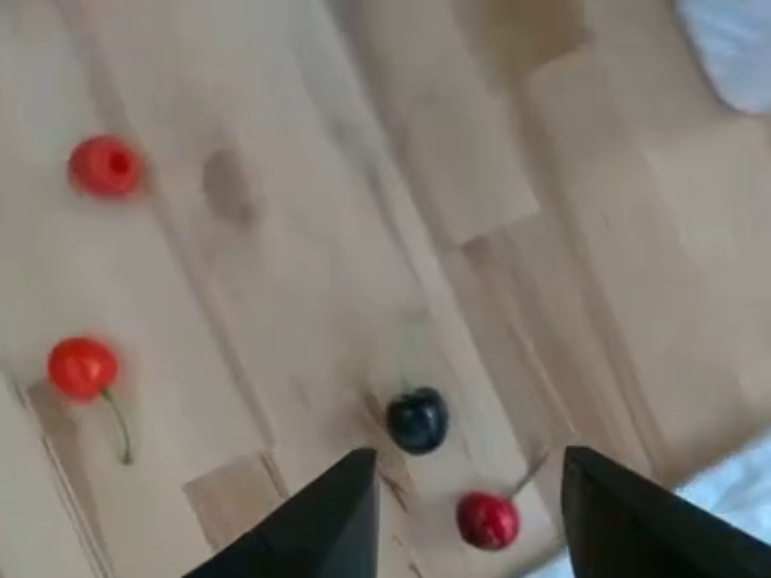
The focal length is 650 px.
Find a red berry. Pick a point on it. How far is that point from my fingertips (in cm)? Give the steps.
Where the fingertips would meet: pixel (481, 474), depth: about 10.9 cm
Red berry: pixel (488, 522), depth: about 24.4 cm
Forward = object depth - fingertip depth = 24.4 - 10.9 = 13.5 cm
Right of the fingertips: about 1.6 cm
Down from the fingertips: about 4.1 cm
Total distance = sqrt(forward^2 + right^2 + down^2) = sqrt(13.5^2 + 1.6^2 + 4.1^2) = 14.2 cm
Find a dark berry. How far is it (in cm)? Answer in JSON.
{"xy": [414, 420], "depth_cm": 24.0}
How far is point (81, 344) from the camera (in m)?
0.25
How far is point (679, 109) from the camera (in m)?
0.24
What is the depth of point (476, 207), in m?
0.25
